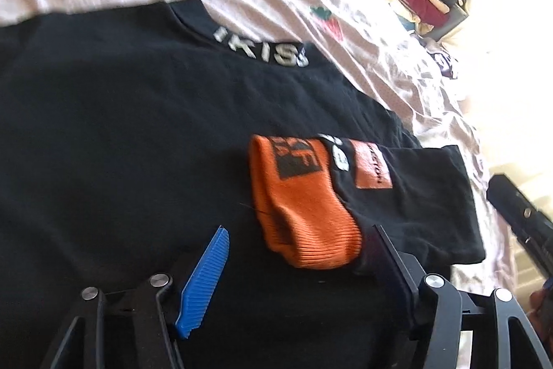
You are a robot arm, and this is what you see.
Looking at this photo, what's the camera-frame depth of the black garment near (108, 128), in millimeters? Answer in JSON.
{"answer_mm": 108}
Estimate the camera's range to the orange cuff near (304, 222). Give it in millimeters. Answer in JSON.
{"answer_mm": 138}
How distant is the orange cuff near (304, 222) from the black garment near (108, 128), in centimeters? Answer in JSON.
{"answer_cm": 11.9}
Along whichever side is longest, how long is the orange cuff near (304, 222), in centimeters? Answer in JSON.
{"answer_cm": 8.4}
